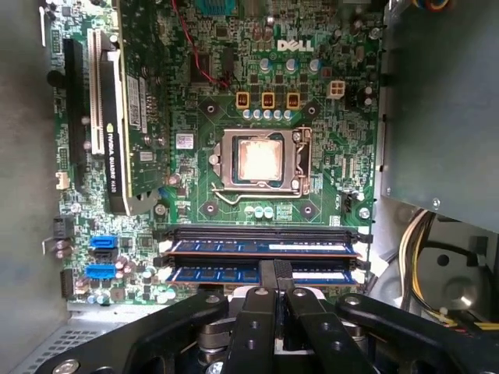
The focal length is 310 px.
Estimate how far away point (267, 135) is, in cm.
22.7
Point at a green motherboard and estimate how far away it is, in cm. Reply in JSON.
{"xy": [239, 121], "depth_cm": 23.0}
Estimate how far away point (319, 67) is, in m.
0.219
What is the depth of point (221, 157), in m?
0.230
